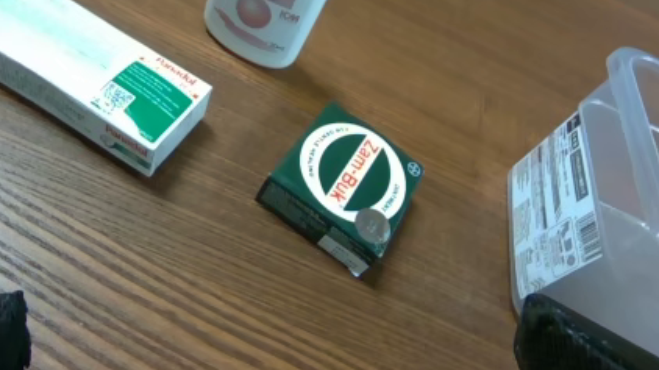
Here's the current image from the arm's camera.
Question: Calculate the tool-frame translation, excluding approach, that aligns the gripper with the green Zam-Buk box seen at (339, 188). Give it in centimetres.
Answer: You'd move 3.0 cm to the right and 5.4 cm down.

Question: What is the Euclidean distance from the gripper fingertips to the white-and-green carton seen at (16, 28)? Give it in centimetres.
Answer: 20.0 cm.

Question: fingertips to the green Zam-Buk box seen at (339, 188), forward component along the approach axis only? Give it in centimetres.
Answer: 13.5 cm more.

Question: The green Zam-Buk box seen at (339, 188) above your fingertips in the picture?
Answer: Yes.

